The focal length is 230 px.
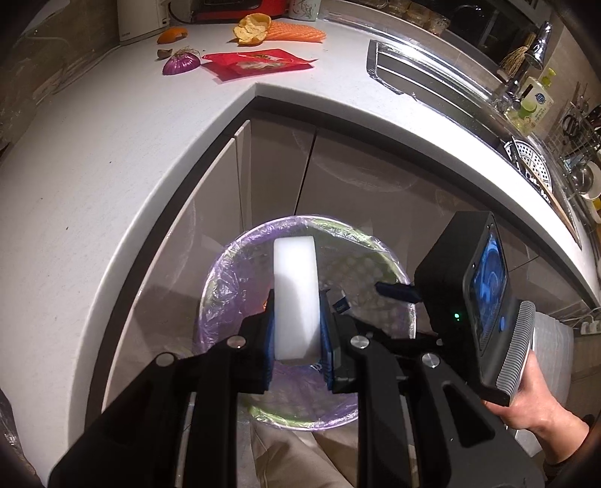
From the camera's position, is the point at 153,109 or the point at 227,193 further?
the point at 227,193

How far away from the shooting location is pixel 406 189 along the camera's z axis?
26.7 centimetres

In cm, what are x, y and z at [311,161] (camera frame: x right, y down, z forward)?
(1.9, -10.5, 28.0)

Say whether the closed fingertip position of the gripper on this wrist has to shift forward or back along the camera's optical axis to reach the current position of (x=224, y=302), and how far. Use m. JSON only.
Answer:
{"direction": "forward", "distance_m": 0.120}

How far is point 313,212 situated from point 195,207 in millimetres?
212

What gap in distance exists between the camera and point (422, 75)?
1.446ft

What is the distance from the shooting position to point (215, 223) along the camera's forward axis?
10.25 inches

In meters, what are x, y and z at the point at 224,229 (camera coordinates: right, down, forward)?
(-0.098, -0.020, 0.307)

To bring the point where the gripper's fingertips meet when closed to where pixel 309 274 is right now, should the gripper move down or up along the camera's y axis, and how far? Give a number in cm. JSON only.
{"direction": "up", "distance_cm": 2.0}

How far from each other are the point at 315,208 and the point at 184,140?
0.809ft

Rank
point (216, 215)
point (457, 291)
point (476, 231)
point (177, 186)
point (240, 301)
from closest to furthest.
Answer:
point (457, 291)
point (476, 231)
point (177, 186)
point (216, 215)
point (240, 301)

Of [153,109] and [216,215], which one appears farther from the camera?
[216,215]

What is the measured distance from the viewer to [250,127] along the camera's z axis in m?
0.250

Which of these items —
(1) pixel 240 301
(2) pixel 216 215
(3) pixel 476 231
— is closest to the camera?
(3) pixel 476 231

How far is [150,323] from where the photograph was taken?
16.5 centimetres

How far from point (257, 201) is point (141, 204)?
11.04 inches

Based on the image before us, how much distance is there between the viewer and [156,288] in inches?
6.49

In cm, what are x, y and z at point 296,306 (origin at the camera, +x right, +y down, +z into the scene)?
(0.0, 2.8, 10.4)

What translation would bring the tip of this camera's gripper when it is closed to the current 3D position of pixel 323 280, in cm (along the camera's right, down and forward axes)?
(5.0, 3.0, 28.2)

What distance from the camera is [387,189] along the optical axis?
278 millimetres

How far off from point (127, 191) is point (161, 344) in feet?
0.519

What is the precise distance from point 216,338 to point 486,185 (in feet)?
1.178

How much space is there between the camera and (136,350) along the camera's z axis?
0.472 feet

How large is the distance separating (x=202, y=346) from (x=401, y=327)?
9.73 inches

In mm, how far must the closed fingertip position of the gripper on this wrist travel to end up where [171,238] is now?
117

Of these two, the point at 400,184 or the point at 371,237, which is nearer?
the point at 400,184

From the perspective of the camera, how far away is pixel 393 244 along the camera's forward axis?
0.373 m
